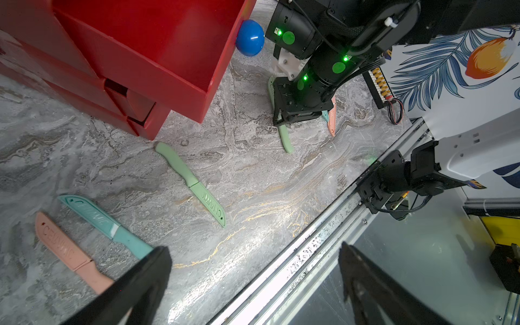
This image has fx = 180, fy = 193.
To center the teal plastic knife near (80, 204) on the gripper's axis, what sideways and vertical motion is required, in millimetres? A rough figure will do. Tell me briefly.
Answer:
Shift 241 mm to the left and 83 mm down.
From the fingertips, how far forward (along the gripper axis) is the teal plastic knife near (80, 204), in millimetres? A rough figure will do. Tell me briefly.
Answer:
About 130 mm along the axis.
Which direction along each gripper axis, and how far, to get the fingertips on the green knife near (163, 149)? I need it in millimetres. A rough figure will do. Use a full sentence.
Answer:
Go 154 mm to the left, 42 mm down and 210 mm forward.
